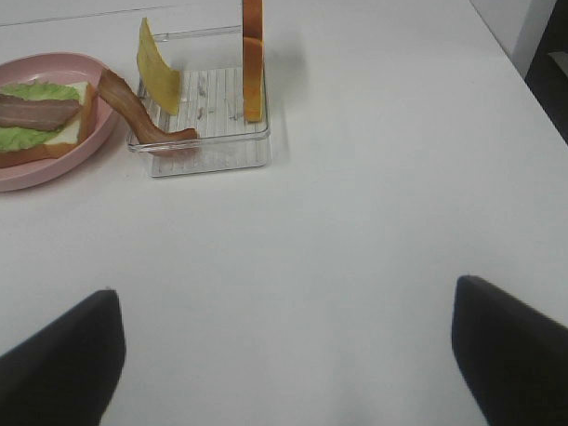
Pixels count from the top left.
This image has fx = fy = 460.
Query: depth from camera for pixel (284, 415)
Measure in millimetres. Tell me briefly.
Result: Along the camera's viewing axis, pixel (284, 415) is 321 millimeters out.
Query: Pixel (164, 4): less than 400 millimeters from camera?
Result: No.
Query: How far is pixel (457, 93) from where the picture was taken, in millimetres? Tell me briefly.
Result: Pixel (457, 93) is at a depth of 508 millimeters.
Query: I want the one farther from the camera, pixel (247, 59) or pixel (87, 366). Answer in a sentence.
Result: Of pixel (247, 59) and pixel (87, 366), the more distant from the viewpoint is pixel (247, 59).
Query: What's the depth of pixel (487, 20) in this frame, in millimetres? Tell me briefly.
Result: The camera depth at pixel (487, 20) is 595 millimeters.
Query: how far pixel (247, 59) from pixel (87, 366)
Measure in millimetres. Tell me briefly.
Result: distance from pixel (247, 59) to pixel (87, 366) is roughly 382 millimeters
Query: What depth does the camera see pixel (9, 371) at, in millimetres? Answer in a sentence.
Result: Seen from the camera, pixel (9, 371) lies at a depth of 82 millimeters.
